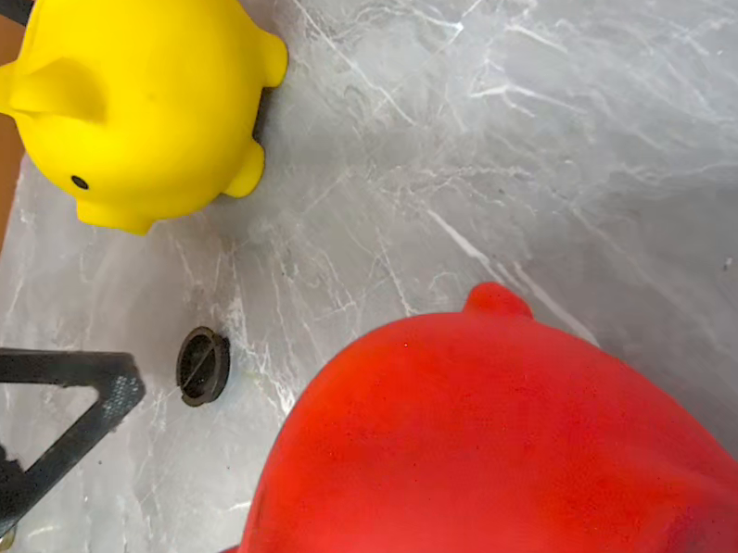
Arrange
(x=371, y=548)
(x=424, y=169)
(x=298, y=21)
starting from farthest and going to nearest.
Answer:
(x=298, y=21) > (x=424, y=169) > (x=371, y=548)

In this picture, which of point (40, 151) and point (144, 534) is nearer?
point (40, 151)

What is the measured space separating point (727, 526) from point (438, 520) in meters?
0.043

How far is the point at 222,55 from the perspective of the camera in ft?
0.856

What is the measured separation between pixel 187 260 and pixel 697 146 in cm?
24.1

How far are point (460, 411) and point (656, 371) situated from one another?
89 millimetres

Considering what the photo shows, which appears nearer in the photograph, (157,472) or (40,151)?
(40,151)

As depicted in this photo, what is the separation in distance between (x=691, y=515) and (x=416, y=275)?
0.147 metres

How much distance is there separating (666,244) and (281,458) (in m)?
0.120

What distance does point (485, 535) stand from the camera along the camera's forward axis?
93 mm

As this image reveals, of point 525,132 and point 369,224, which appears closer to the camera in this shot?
point 525,132

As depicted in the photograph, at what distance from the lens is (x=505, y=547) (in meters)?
0.091

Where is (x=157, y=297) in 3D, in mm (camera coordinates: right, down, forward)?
(-118, 11, 338)

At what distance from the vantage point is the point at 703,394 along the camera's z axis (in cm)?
16.3

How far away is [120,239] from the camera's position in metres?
0.379

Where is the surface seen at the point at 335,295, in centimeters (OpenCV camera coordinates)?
(-1.5, 0.7, 25.2)

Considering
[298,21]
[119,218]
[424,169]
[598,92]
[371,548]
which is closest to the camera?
[371,548]

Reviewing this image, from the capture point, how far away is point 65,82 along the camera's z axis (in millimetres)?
228

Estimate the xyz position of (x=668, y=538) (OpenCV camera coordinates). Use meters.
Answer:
(0.039, 0.032, 0.084)

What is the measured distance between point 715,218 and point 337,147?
0.150 meters

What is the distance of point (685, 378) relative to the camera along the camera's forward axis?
166 millimetres

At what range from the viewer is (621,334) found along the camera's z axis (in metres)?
0.178

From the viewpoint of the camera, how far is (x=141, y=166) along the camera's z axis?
248mm
